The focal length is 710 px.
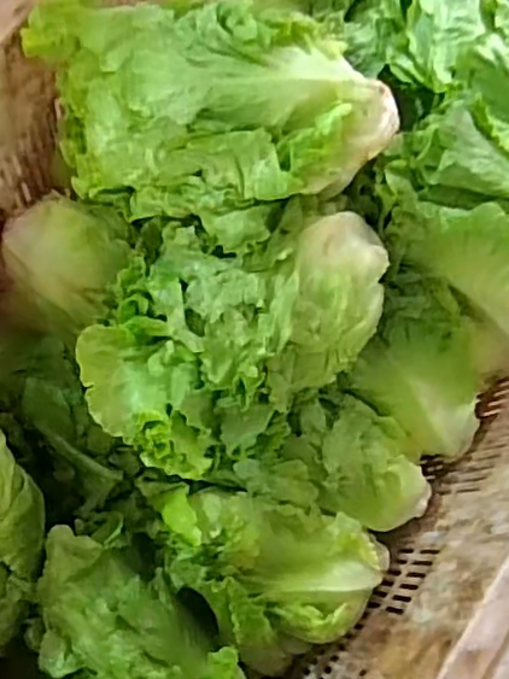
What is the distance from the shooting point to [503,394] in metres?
0.65

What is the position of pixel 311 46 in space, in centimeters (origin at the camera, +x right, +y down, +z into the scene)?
(3.3, -17.3, 46.6)

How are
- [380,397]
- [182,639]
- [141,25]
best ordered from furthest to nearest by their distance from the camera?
[380,397]
[182,639]
[141,25]

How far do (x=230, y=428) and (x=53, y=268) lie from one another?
20.0cm

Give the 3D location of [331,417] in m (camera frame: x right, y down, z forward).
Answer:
(0.058, 0.063, 0.550)

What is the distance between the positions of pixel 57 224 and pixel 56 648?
1.063ft

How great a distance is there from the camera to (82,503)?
578 millimetres

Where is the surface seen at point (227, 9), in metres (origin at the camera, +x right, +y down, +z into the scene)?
(-0.017, -0.184, 0.439)

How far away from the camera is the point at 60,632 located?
476mm

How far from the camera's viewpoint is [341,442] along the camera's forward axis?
0.55 m

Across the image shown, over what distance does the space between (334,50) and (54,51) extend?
0.572 feet

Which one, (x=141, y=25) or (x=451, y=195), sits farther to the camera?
(x=451, y=195)

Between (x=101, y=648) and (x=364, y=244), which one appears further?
(x=364, y=244)

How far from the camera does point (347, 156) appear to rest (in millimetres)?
473

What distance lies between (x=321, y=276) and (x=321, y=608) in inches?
10.19

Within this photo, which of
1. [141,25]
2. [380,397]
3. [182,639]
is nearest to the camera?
[141,25]

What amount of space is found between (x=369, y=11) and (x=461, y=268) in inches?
8.15

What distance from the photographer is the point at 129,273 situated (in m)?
0.47

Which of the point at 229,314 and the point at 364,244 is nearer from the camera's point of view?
the point at 229,314

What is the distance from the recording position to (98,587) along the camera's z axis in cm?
48.0

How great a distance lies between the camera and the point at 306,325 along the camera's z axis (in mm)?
480

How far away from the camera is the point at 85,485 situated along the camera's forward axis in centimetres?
57.6

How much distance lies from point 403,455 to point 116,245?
0.943 feet
